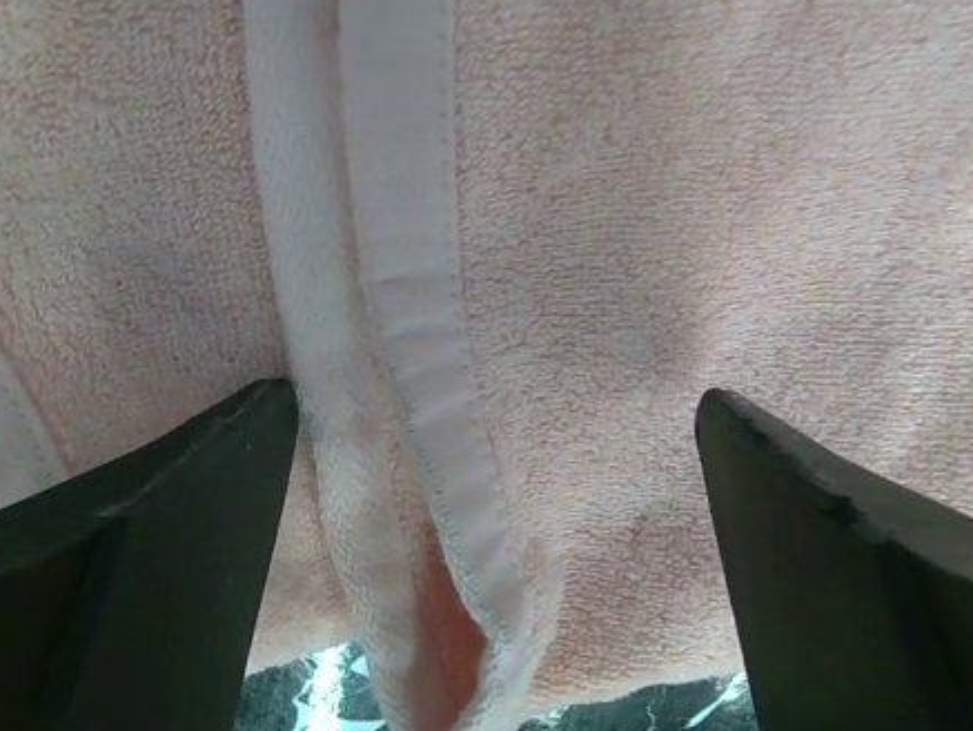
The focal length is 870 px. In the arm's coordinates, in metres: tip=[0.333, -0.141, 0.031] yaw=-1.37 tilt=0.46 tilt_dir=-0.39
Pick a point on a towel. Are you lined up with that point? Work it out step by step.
Towel: pixel (510, 103)
Going straight down, the gripper lands at: (495, 412)
Gap right in the image ≈ 0.003 m
Gap up in the image ≈ 0.053 m
Image right, in the arm's axes = (cos(yaw), sin(yaw)) = (cos(-1.37), sin(-1.37)) = (0.199, -0.980)
Image up, in the arm's axes = (-sin(yaw), cos(yaw)) = (0.980, 0.199)
Move = gap right · image right + gap up · image up = 0.003 · (0.199, -0.980) + 0.053 · (0.980, 0.199) = (0.053, 0.008) m
Goal = tip + move = (0.333, -0.141) + (0.053, 0.008) = (0.386, -0.133) m
Distance to move = √(0.053² + 0.008²) = 0.054 m
Lined up (within 0.02 m)? 0.054 ≥ 0.02, so no
